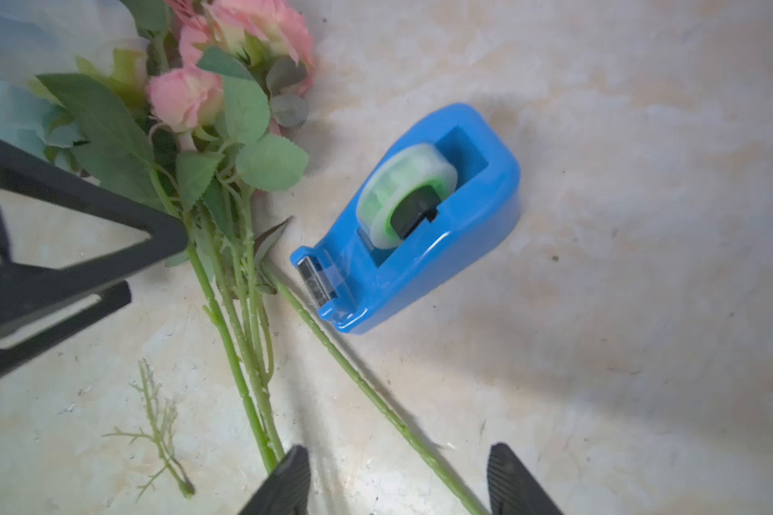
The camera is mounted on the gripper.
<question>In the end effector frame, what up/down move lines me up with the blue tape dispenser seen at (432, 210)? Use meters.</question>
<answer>Up by 0.048 metres.</answer>
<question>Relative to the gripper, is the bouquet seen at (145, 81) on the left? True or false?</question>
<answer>True.</answer>
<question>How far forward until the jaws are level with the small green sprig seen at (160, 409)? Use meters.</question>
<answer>0.090 metres.</answer>
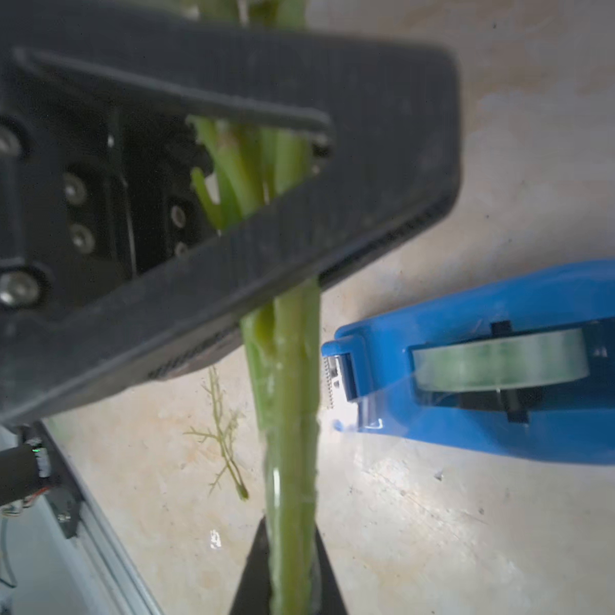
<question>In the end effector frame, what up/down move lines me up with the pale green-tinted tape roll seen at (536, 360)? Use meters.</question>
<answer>Up by 0.034 metres.</answer>
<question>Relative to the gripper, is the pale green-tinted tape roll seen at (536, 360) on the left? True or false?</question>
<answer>False.</answer>
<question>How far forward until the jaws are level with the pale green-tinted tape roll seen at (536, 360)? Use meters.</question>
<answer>0.022 metres.</answer>
